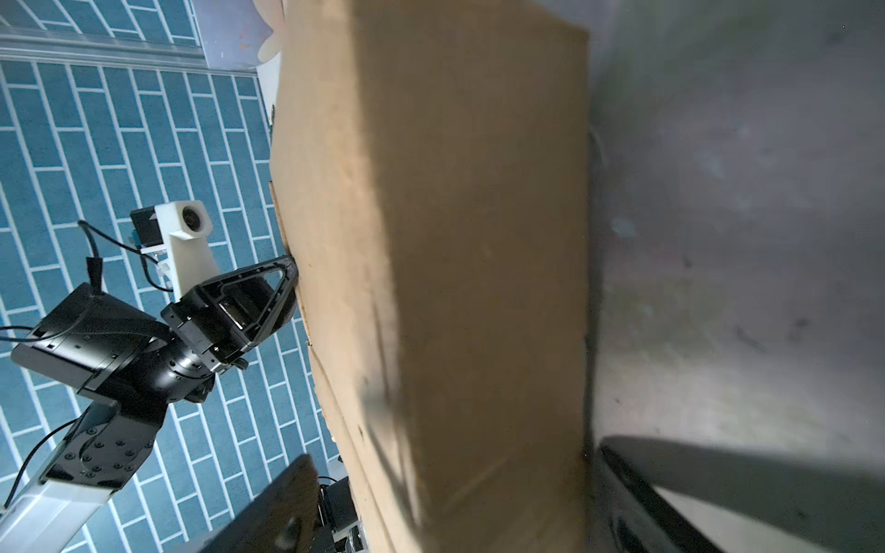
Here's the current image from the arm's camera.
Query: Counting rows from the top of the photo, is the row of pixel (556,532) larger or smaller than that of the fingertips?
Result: larger
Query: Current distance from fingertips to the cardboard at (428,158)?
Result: around 3.3 in
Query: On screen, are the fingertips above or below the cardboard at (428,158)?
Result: below
